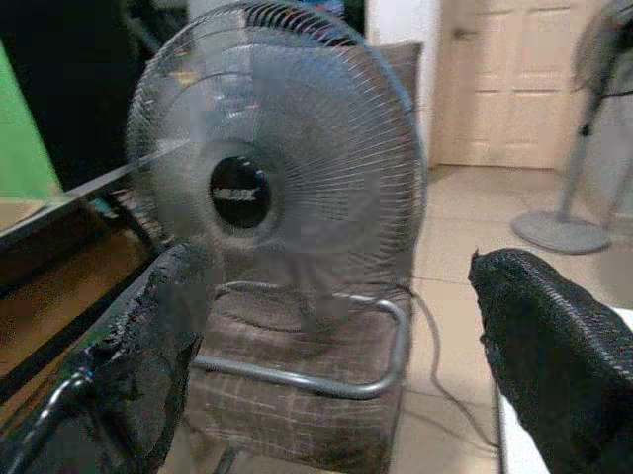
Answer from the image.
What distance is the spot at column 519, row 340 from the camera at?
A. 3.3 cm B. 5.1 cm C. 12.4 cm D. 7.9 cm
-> D
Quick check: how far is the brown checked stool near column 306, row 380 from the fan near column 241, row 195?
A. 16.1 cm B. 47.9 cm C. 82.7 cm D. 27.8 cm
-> D
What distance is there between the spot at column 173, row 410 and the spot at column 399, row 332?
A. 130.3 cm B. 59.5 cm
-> B
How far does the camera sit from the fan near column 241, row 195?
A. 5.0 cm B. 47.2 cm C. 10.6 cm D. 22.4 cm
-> B
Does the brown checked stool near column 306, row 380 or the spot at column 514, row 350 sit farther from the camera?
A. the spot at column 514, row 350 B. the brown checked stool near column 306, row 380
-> B
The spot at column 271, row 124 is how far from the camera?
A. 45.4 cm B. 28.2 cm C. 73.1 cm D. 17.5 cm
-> A
